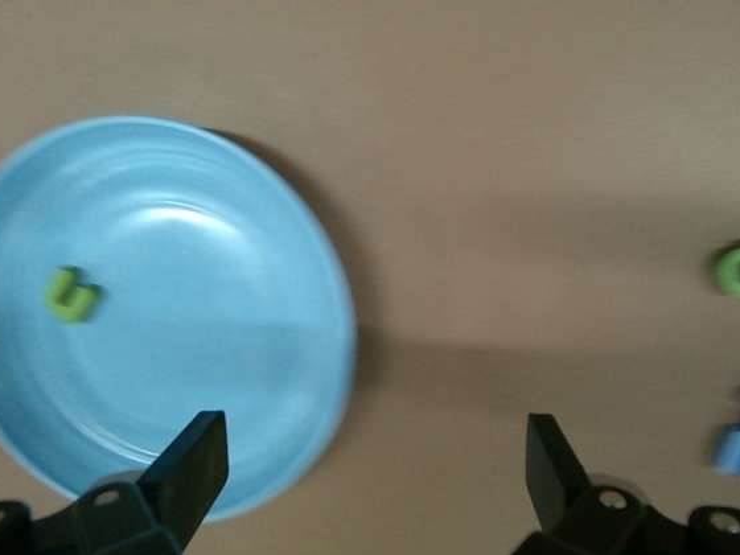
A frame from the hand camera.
Q1. Within the frame, could more equal-width items be lined up side by side to the left of the blue plate at (245, 270) than to its right?
A1. no

Q2. Would you be wrong to say the blue plate at (245, 270) is in neither the centre nor the right of the picture?
A2. no

